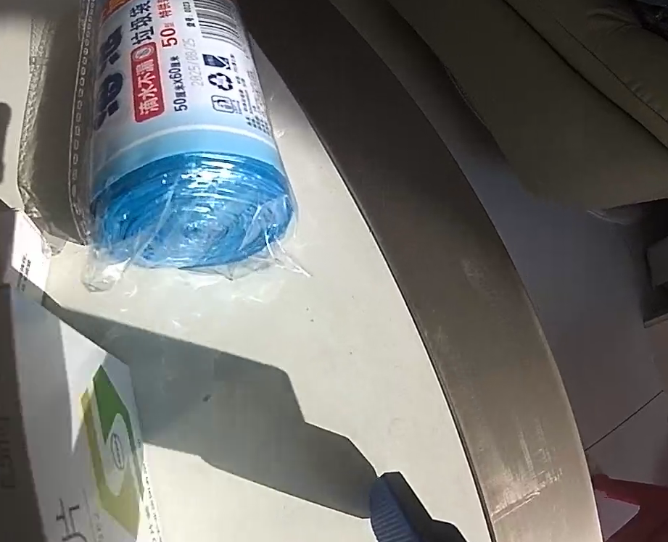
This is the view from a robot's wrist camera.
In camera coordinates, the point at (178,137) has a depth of 10.9 cm.
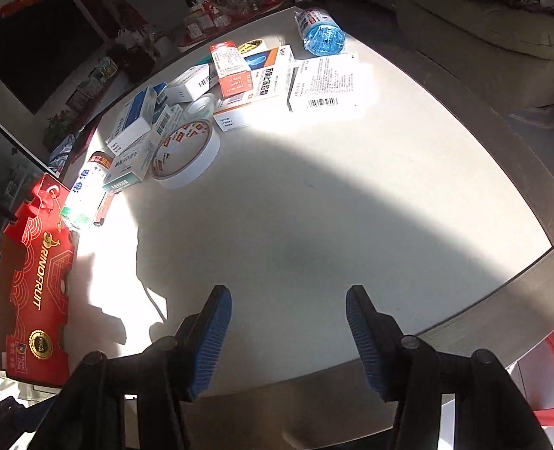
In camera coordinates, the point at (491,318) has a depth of 10.4 cm.
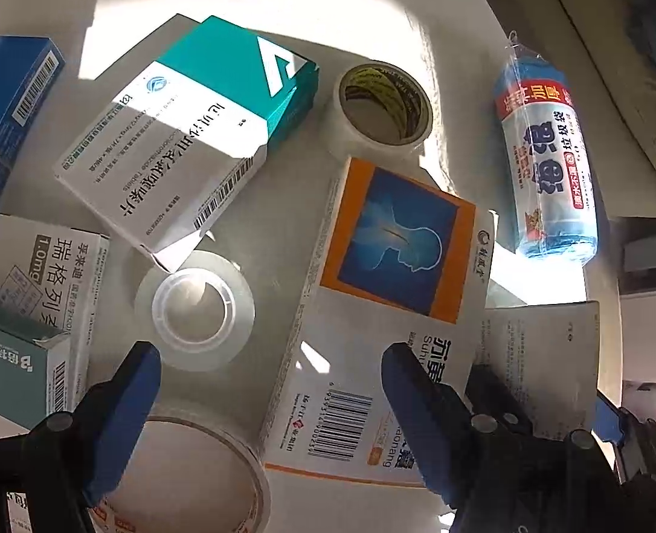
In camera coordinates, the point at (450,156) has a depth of 20.1 cm.
